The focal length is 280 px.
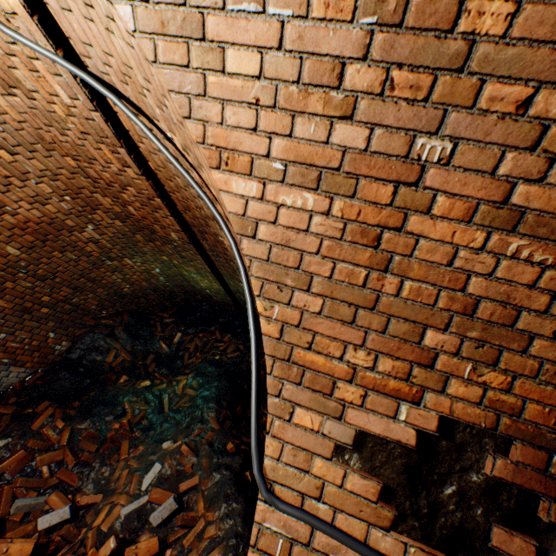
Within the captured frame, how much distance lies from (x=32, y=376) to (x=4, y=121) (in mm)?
4329

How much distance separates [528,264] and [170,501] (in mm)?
4112

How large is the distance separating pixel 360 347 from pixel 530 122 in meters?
1.04

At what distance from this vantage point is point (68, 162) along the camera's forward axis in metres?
2.88

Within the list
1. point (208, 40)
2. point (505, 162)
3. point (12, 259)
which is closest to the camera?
point (505, 162)

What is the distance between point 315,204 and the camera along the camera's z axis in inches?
48.6

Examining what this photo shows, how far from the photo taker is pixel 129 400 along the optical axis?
15.0 ft

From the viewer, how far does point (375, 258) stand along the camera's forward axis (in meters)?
1.24

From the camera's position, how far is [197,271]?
4.75 m

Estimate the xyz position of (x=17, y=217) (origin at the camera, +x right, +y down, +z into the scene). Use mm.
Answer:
(-3192, -741, 3410)

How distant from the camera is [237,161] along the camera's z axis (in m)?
1.26

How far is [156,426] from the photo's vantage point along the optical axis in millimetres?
4355

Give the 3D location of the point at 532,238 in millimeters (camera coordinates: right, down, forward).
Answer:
(975, -151, 1062)

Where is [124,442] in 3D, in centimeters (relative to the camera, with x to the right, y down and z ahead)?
(-221, 237, 400)

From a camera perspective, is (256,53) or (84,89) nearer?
(256,53)

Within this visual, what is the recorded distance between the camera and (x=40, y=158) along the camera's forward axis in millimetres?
2838

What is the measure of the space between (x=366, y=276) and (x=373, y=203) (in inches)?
12.6

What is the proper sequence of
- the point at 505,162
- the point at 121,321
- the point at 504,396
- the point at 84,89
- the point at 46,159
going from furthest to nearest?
the point at 121,321, the point at 46,159, the point at 84,89, the point at 504,396, the point at 505,162

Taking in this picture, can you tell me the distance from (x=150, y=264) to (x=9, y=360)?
260cm

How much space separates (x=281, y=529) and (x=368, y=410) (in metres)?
0.67

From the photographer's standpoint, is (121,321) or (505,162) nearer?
(505,162)

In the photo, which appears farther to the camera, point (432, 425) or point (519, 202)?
point (432, 425)

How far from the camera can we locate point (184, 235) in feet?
11.5
